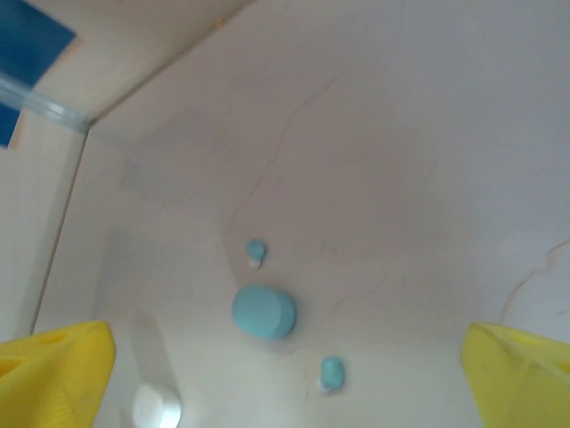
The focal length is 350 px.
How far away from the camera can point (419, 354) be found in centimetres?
22.6

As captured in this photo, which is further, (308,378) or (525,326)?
(308,378)

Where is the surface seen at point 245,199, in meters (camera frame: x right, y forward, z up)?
(-0.042, 0.387, 0.016)

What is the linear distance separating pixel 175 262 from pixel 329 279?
23.1cm

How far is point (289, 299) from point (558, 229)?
0.194 m

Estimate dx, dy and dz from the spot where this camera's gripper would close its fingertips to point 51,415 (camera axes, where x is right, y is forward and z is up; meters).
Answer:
(-0.049, -0.022, -0.008)

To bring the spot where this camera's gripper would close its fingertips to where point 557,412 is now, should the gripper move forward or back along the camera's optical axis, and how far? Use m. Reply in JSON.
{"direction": "back", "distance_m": 0.030}

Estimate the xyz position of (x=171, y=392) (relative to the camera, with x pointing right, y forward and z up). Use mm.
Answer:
(-117, 364, -187)

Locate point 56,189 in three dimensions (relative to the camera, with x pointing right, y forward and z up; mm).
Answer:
(-528, 808, 57)

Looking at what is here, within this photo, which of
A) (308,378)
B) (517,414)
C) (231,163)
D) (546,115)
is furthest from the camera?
(231,163)

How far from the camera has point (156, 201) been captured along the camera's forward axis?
1.704 ft

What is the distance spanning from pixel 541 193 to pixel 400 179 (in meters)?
0.091

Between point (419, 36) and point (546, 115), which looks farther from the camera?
point (419, 36)

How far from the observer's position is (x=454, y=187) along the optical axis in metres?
0.244

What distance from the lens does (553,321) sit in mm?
188

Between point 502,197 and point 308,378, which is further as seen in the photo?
point 308,378

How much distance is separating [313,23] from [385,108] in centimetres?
17.2

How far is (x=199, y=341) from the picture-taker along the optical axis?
1.198 ft

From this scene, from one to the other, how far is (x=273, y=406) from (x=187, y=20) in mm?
585

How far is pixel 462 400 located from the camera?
204 mm

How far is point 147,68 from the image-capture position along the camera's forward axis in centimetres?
68.6

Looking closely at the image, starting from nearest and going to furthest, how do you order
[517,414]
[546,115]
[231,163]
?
[517,414] < [546,115] < [231,163]

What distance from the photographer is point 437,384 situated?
21.4 cm

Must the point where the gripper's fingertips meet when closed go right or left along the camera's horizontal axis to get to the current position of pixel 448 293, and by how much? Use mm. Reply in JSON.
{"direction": "right", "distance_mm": 106}

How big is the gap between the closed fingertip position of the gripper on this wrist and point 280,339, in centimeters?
22.0

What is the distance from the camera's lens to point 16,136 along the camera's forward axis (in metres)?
0.767

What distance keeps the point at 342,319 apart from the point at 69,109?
83.9 cm
